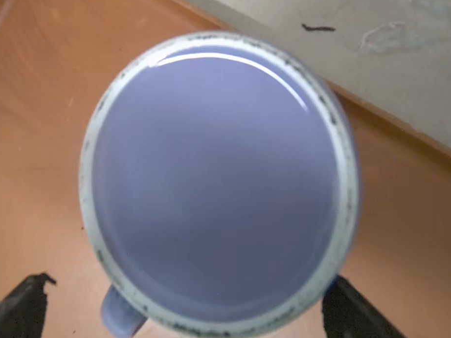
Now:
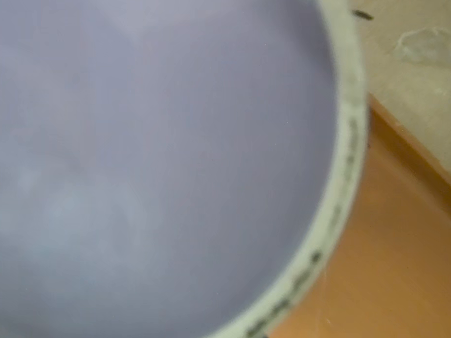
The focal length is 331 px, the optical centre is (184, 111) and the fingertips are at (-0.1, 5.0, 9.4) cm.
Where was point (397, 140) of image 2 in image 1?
[381, 121]
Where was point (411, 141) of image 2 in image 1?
[393, 120]
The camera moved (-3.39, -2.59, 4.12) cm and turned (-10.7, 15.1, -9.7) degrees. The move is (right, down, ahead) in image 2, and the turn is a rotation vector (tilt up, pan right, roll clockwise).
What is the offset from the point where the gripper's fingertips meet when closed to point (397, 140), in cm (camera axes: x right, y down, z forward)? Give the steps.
Same point in image 1: (381, 121)
Lens distortion: small
With the camera's turn undone = (381, 121) rotated by (10.7, -15.1, 9.7) degrees = (278, 84)
Parallax in x = 278 − 397 = -119 px
Pixels from centre = 278 − 184 = 94 px
Depth = (focal length × move right − pixels from centre × move ahead) ÷ parallax = (331 × (-3.39) − 94 × 4.12) ÷ (-119) = (-1122.09 − 387.28) ÷ (-119) = -1509.37 ÷ (-119) = 12.7 cm
Right of the camera = (x − centre x) × depth ÷ focal length = (397 − 184) × 12.7 ÷ 331 = 8.2 cm
Down from the camera = (y − centre y) × depth ÷ focal length = (140 − 111) × 12.7 ÷ 331 = 1.1 cm
Offset = (right, down, depth) − fingertips = (8.2, 1.1, 12.7) − (-0.1, 5.0, 9.4) = (8.3, -3.9, 3.3) cm
Is that point where the fingertips would close? no
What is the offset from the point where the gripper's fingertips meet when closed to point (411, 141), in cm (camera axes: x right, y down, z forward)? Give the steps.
Same point in image 1: (393, 120)
Lens distortion: small
With the camera's turn undone = (393, 120) rotated by (10.7, -15.1, 9.7) degrees = (288, 85)
Parallax in x = 288 − 411 = -123 px
Pixels from centre = 288 − 184 = 104 px
Depth = (focal length × move right − pixels from centre × move ahead) ÷ parallax = (331 × (-3.39) − 104 × 4.12) ÷ (-123) = (-1122.09 − 428.48) ÷ (-123) = -1550.57 ÷ (-123) = 12.6 cm
Right of the camera = (x − centre x) × depth ÷ focal length = (411 − 184) × 12.6 ÷ 331 = 8.6 cm
Down from the camera = (y − centre y) × depth ÷ focal length = (141 − 111) × 12.6 ÷ 331 = 1.1 cm
Offset = (right, down, depth) − fingertips = (8.6, 1.1, 12.6) − (-0.1, 5.0, 9.4) = (8.7, -3.9, 3.2) cm
Is that point where the fingertips would close? no
